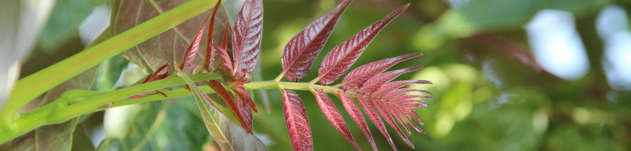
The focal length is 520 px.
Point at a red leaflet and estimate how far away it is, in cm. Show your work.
Location: (351, 49)
Opposite edges: (319, 79), (409, 3)
Span in pixels = √((409 - 319)² + (79 - 3)²) = 118 px
True span ≈ 4.2 cm
Depth = focal length × true span / span in pixels = 520 × 4.2 / 118 = 18.5 cm
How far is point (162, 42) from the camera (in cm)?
22.3
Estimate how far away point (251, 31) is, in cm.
18.1
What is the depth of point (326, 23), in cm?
17.2
